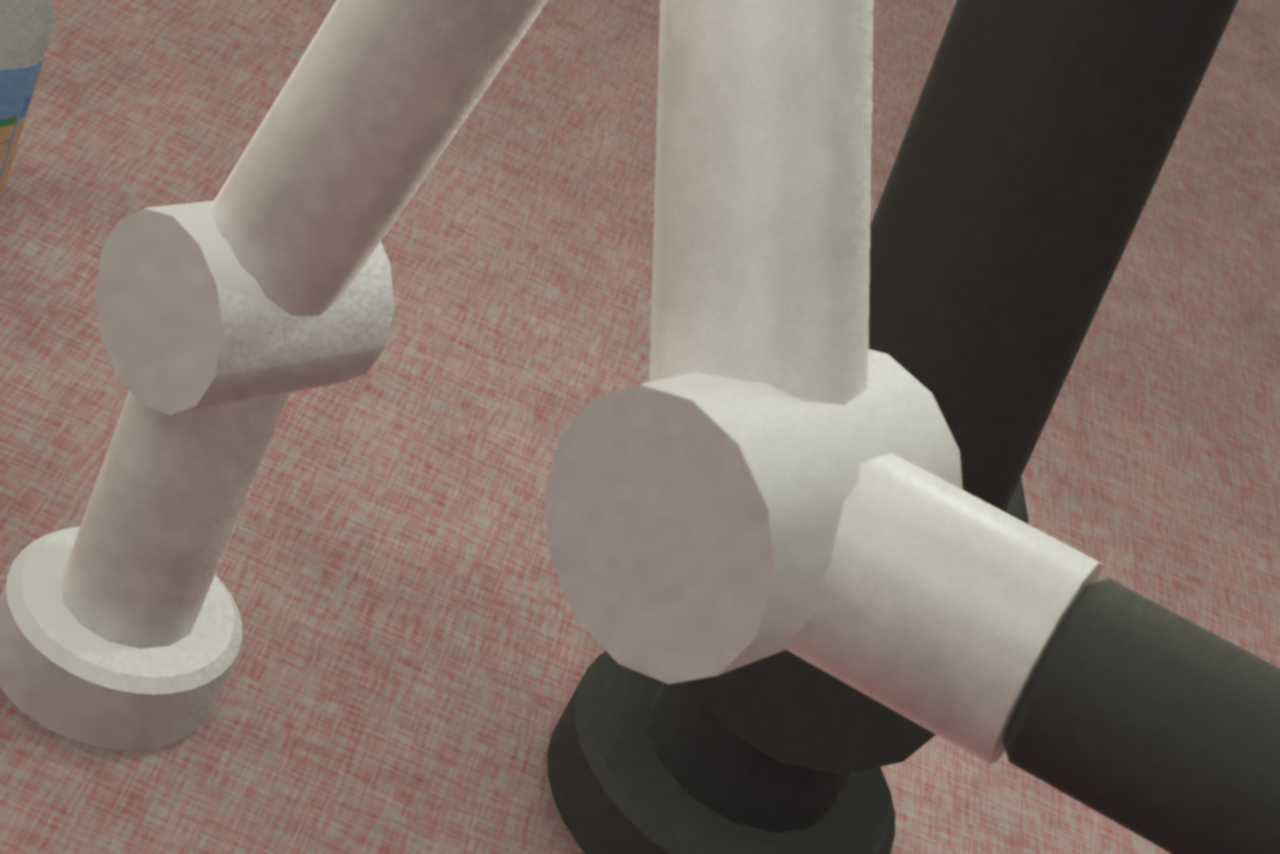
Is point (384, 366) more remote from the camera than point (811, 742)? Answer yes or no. yes
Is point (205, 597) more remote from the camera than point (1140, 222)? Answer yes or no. no
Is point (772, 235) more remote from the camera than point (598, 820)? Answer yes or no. no
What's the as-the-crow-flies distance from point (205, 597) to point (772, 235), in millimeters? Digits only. 350
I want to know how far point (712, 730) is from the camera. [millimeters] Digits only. 782
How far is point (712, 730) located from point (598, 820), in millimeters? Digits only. 52
